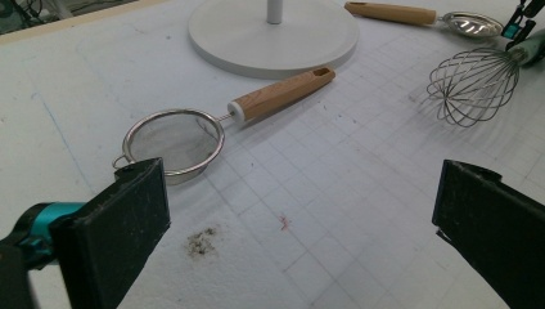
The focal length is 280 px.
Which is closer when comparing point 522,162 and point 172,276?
point 172,276

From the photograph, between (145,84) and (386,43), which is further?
(386,43)

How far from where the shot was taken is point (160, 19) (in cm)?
36.1

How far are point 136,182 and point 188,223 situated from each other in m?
0.12

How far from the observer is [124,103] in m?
0.26

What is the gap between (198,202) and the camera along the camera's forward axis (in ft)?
0.64

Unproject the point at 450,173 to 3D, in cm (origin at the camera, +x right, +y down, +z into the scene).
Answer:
(5.8, 0.6, 9.0)

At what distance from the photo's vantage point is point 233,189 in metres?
0.20

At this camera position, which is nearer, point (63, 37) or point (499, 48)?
point (63, 37)

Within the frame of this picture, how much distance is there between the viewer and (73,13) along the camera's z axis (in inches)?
64.64

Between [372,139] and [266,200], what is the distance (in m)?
0.11

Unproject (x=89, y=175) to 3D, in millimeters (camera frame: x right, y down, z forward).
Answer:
(-136, 16, 206)

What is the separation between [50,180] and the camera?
0.20 meters

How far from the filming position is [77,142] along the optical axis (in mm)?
226

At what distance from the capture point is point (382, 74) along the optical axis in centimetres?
30.3

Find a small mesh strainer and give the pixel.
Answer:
(174, 143)

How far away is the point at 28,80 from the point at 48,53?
49 millimetres

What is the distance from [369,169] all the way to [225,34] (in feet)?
0.74
